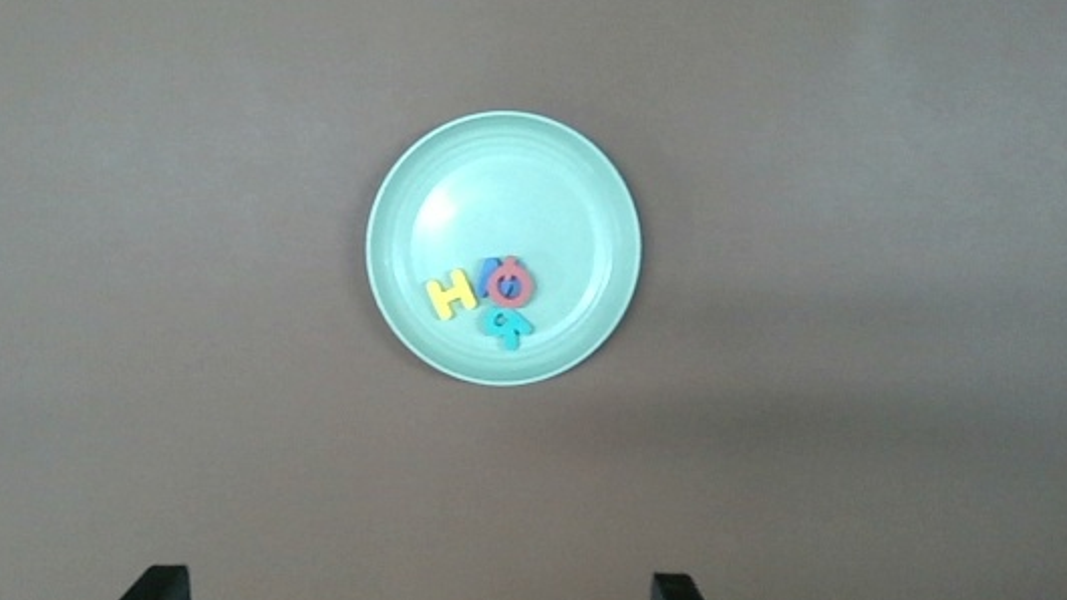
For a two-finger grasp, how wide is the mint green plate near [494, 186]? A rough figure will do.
My estimate is 20cm.

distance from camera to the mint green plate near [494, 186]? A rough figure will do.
Roughly 59cm from the viewpoint.

